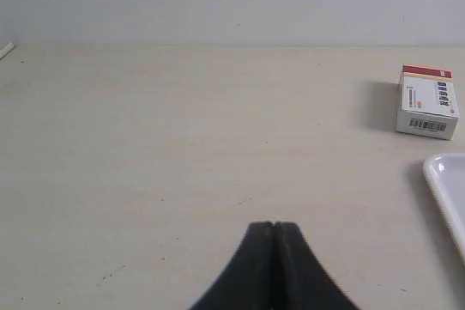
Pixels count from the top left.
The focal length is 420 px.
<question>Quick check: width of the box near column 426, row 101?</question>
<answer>About 6.2 centimetres across.</answer>
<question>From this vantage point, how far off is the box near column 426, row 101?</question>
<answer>Looks like 47.0 centimetres.</answer>
